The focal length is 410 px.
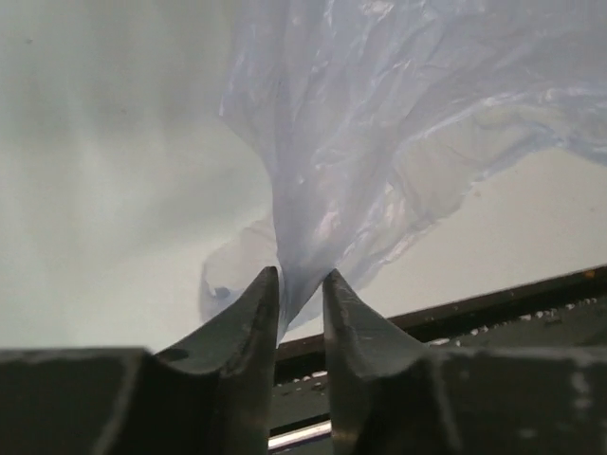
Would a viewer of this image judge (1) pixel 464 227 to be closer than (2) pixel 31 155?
No

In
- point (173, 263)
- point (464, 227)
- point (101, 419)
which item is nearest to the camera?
point (101, 419)

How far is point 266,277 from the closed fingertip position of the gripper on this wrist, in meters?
0.020

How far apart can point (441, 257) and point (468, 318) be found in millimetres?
65

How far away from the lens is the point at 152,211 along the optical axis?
0.255 meters

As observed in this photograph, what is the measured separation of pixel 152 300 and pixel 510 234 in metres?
0.280

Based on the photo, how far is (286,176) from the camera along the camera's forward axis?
10.19 inches

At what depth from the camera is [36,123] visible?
227 mm

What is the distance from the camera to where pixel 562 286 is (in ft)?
1.185

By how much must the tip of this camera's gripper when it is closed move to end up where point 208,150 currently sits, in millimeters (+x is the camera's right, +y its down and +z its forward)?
(-58, -67, 105)

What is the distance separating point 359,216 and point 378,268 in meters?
0.047

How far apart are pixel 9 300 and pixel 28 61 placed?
14.1 cm

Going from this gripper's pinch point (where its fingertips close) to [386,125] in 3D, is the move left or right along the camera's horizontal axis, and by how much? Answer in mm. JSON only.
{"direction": "right", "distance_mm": 56}

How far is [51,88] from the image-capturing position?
0.224 meters

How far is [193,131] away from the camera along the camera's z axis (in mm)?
249

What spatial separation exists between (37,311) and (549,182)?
38.3cm

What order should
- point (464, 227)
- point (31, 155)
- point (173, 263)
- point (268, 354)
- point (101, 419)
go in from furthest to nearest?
point (464, 227), point (173, 263), point (31, 155), point (268, 354), point (101, 419)

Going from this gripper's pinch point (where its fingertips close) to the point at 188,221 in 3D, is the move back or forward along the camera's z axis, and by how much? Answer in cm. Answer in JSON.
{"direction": "forward", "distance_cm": 11.3}

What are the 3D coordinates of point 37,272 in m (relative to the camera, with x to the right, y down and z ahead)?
(-0.163, 0.028, 0.248)

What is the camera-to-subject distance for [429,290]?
1.065 feet

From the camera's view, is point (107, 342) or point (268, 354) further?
point (107, 342)

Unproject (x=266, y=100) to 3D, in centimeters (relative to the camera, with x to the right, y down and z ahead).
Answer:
(-2.2, -7.8, 25.0)

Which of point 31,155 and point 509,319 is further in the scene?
point 509,319

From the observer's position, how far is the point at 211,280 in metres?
0.277

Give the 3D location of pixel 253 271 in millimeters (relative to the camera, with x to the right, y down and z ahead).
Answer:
(-35, 31, 283)

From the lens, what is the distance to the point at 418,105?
0.274 meters

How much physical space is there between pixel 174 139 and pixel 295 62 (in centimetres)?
8.7
